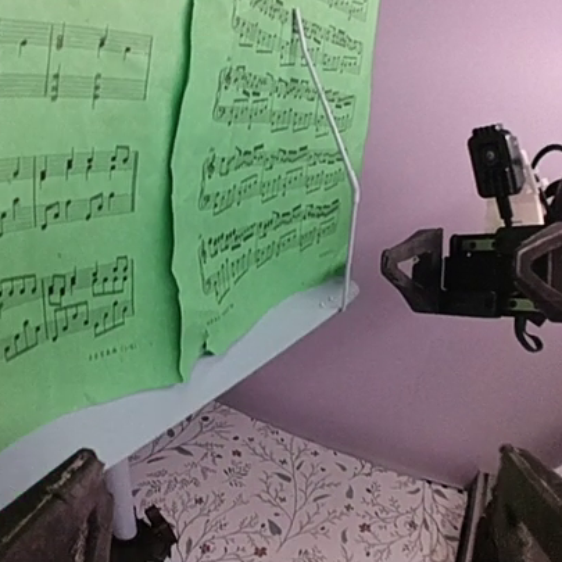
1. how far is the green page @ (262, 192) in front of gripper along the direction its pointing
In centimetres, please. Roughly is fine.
About 18 centimetres along the axis.
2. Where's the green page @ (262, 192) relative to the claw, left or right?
Left!
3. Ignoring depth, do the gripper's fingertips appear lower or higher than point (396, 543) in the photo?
In the photo, the gripper's fingertips appear higher than point (396, 543).
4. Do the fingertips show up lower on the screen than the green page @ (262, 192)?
Yes.
